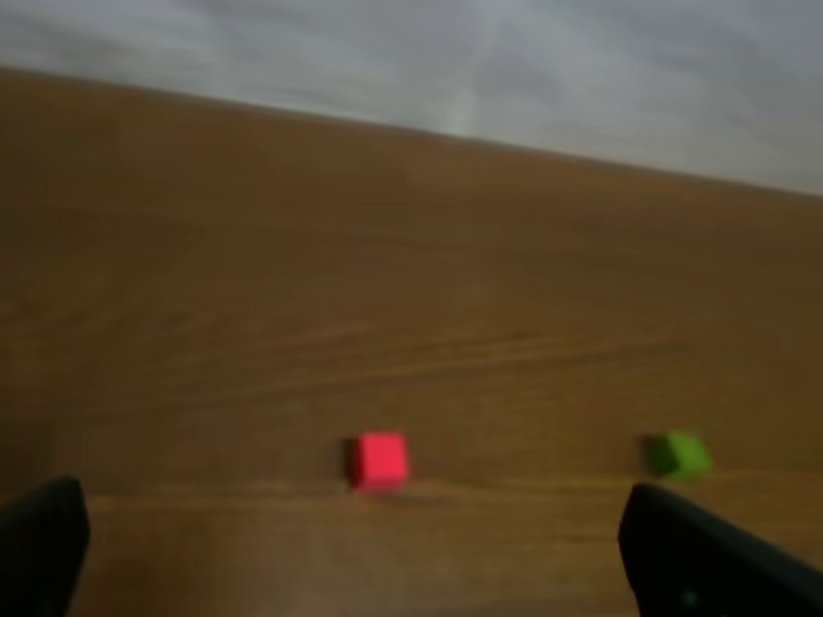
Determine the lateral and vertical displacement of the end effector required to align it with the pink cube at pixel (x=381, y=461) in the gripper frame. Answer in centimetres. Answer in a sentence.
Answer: The in-plane displacement from the gripper axis to the pink cube at pixel (x=381, y=461) amounts to 0.9 cm to the right and 15.0 cm down.
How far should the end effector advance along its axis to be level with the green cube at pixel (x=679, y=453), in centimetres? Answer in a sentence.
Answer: Counting only the direction the gripper points, the green cube at pixel (x=679, y=453) is ahead of the jaw tips by 24.7 cm.
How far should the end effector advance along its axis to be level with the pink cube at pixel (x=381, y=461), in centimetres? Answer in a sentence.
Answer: Counting only the direction the gripper points, the pink cube at pixel (x=381, y=461) is ahead of the jaw tips by 18.1 cm.
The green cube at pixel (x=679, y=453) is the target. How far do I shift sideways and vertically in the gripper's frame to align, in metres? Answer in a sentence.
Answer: To line the gripper up with the green cube at pixel (x=679, y=453) in its own frame, it should move 0.220 m to the right and 0.190 m down.
